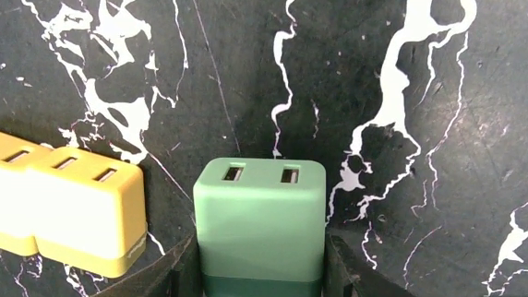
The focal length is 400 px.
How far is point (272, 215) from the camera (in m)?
0.119
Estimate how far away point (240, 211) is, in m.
0.119
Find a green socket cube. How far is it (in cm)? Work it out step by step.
Location: (258, 196)
Endpoints: (196, 230), (324, 234)
Size in the image = √((324 − 196)² + (234 − 230)²) = 128 px
Actual size ≈ 3.9 cm
Distance = focal length × actual size / size in the image = 400 × 3.9 / 128 = 12.2 cm
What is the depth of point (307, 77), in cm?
13.3
